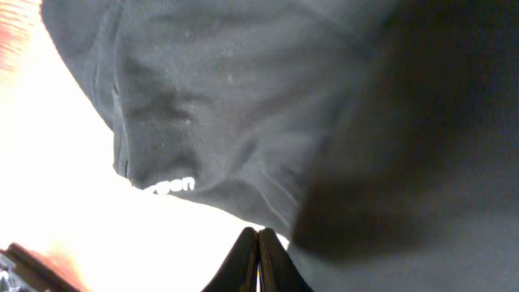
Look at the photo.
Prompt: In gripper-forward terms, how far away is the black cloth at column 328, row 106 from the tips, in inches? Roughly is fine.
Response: 2

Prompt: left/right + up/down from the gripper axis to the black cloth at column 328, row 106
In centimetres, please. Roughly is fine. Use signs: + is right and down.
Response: 3, -4

